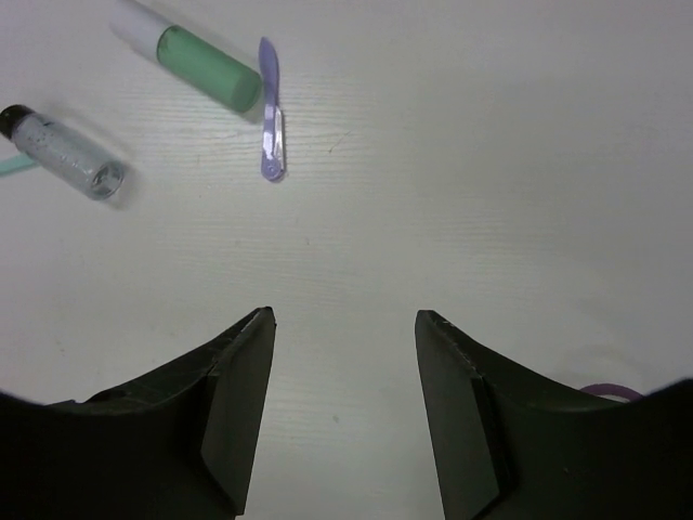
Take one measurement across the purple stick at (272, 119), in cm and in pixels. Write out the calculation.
Physical span ~ 10.3 cm
Edges: (271, 42), (273, 181)
Span in the image = sqrt((273 - 271)**2 + (181 - 42)**2) = 139 px
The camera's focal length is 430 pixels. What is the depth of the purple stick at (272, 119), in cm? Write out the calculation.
Distance from the camera = focal length * physical span / span in the image = 430 * 10.3 / 139 = 31.9 cm
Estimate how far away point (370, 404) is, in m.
0.31
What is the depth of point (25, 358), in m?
0.34
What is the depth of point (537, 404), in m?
0.07
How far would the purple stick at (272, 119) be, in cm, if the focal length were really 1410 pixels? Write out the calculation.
Distance from the camera = focal length * physical span / span in the image = 1410 * 10.3 / 139 = 104.5 cm
